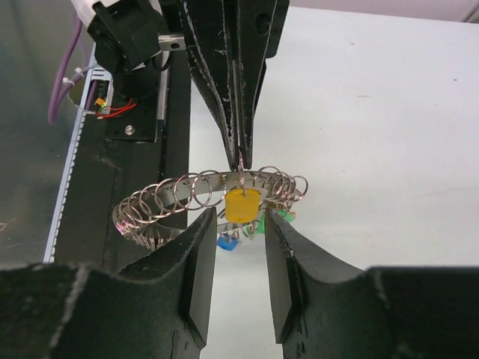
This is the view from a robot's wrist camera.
Question: From the wrist camera view, how far is the yellow key seen at [242, 209] from the fingertips?
Answer: 4.3 cm

